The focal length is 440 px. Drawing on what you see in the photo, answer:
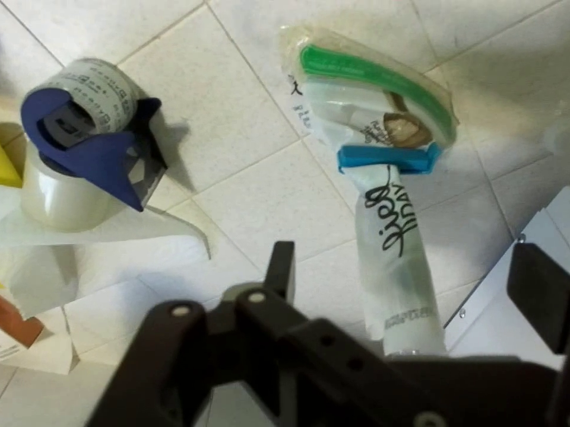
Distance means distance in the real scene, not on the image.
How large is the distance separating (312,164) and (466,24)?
143 mm

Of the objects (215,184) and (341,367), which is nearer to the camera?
(341,367)

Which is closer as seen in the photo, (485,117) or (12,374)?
(485,117)

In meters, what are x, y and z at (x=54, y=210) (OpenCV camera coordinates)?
(-0.159, -0.002, 0.315)

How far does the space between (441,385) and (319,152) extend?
0.849 ft

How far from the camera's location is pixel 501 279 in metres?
0.358

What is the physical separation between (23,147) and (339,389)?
0.348m

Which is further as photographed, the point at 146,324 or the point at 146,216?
the point at 146,216

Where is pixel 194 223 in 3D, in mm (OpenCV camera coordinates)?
(-78, 9, 386)

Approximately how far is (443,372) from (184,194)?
11.96 inches

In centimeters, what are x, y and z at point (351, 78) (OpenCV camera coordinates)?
(4.0, -8.0, 25.7)

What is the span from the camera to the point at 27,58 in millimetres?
303

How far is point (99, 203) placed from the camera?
328mm

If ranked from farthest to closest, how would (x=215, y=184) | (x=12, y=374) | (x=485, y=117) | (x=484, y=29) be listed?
(x=12, y=374)
(x=215, y=184)
(x=485, y=117)
(x=484, y=29)

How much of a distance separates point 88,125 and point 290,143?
134 millimetres

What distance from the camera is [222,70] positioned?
0.297 metres

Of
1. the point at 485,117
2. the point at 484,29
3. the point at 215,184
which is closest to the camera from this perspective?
the point at 484,29

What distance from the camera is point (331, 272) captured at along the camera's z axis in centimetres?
41.4

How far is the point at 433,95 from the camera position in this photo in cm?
27.7

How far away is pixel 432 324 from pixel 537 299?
0.052m

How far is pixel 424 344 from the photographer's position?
0.179 metres

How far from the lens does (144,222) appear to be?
0.361 metres

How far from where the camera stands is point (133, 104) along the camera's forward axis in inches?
12.13
